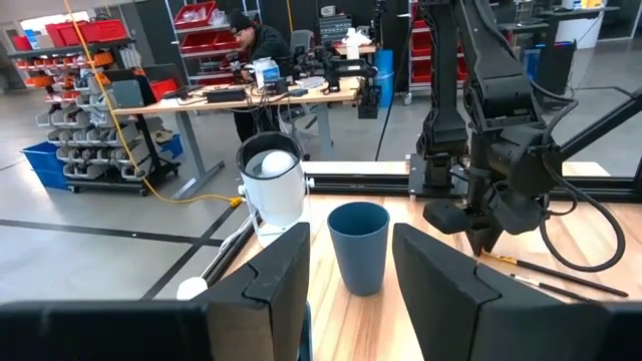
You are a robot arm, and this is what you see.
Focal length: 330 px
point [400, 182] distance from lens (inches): 29.3
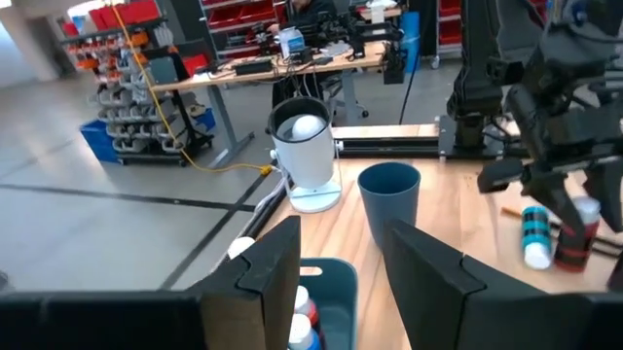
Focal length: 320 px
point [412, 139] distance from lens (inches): 29.1
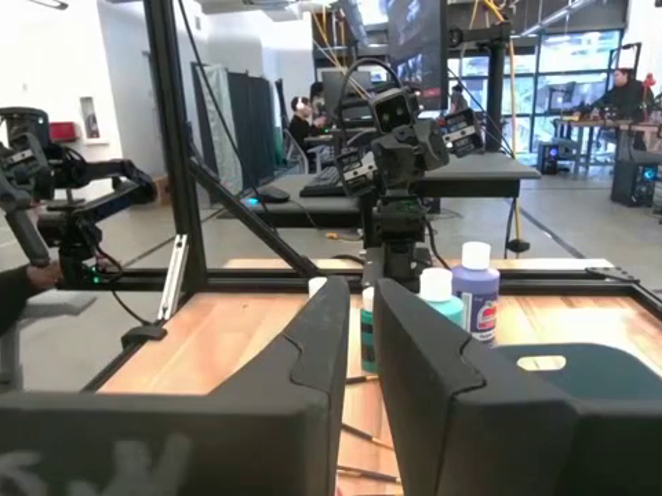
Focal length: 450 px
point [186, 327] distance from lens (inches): 26.4
